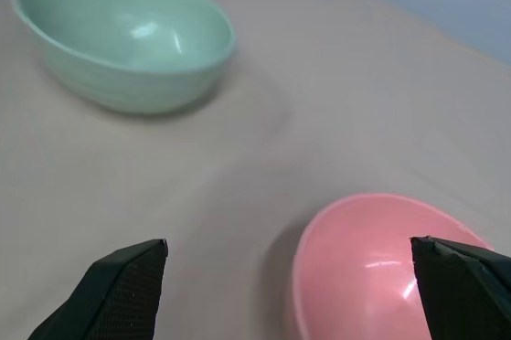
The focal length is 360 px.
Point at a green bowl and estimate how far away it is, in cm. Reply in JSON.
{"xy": [128, 47], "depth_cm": 29.8}
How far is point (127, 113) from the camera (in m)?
0.26
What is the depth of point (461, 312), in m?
0.07
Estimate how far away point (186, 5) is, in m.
0.31
